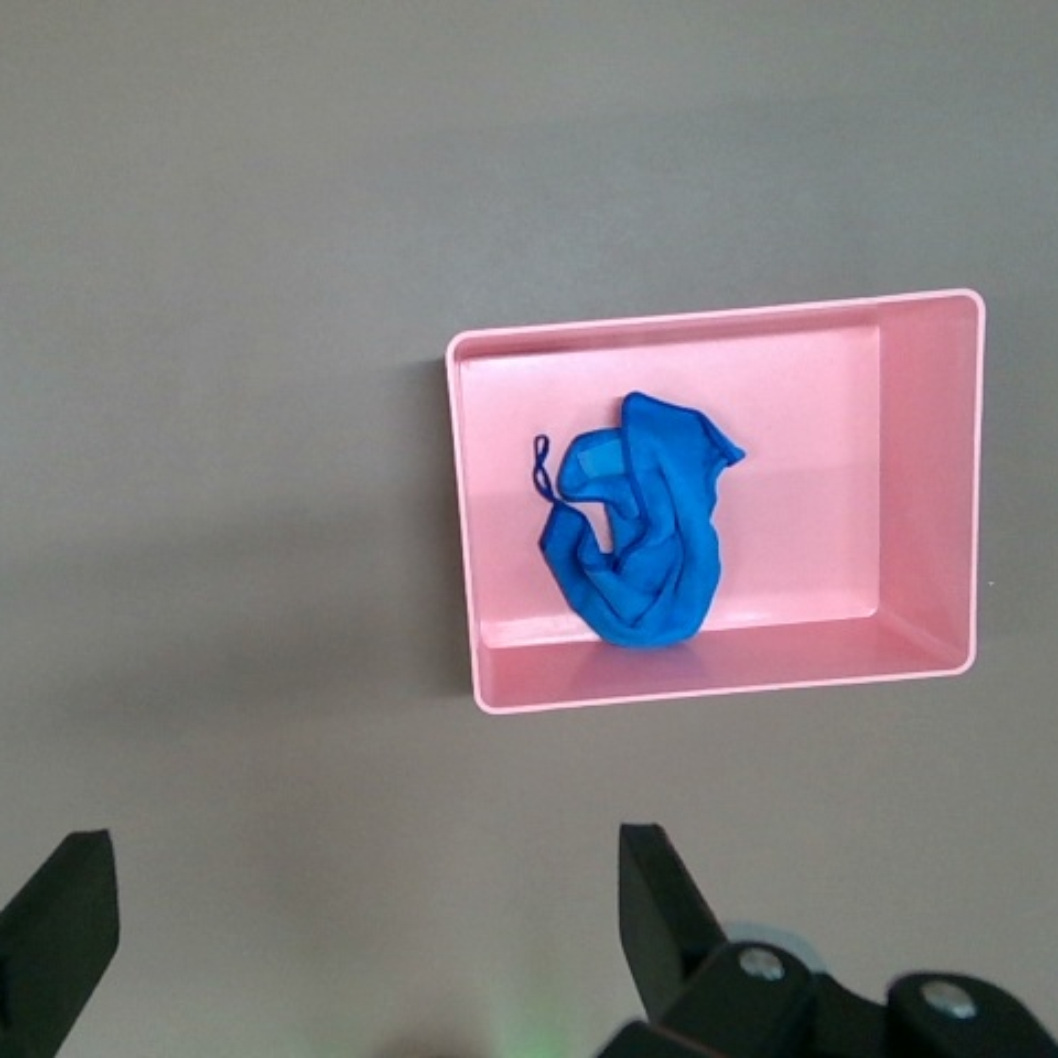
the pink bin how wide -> 334mm
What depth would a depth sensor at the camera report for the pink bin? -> 606mm
